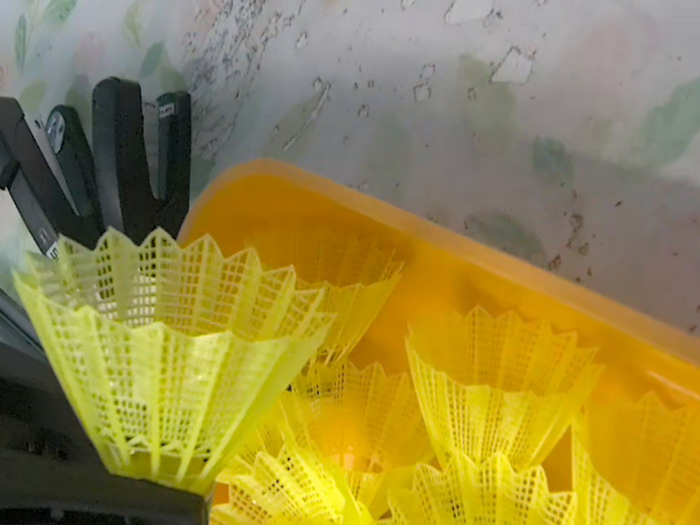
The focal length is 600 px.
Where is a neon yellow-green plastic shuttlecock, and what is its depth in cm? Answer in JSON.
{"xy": [178, 335], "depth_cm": 12.5}
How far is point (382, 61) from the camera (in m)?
0.276
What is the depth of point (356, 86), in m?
0.284
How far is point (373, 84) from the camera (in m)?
0.278
